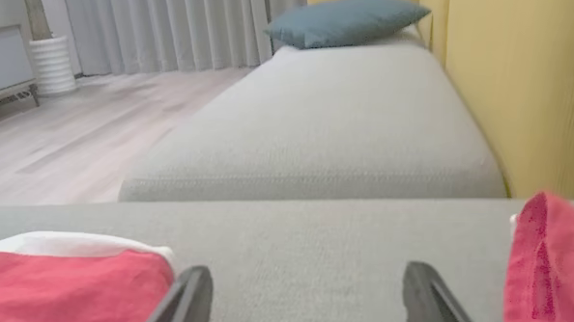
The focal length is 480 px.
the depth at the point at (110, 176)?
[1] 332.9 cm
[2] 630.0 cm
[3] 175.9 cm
3
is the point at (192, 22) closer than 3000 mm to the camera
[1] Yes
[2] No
2
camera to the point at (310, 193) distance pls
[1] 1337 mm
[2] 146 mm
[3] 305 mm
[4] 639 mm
4
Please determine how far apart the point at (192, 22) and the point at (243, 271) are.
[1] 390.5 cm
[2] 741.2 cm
1
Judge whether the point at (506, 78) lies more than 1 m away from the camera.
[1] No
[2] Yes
1
